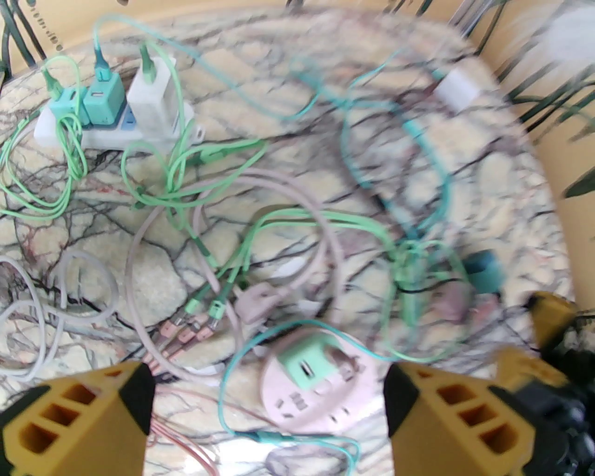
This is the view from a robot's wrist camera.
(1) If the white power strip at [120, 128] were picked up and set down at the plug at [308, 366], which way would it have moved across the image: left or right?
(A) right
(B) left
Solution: A
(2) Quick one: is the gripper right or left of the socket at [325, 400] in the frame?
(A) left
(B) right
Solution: A
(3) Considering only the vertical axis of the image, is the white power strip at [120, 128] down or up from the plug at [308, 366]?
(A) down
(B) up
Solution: B
